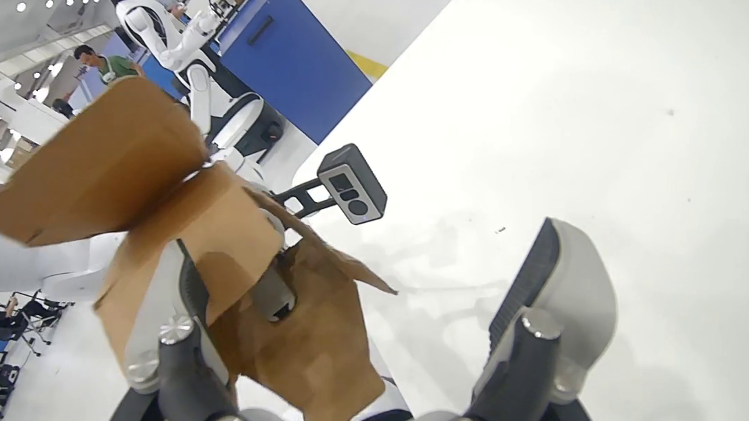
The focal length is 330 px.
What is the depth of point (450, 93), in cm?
56.3
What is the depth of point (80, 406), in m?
2.715
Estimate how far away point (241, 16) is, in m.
1.554
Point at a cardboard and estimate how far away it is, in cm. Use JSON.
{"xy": [124, 166], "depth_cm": 12.3}
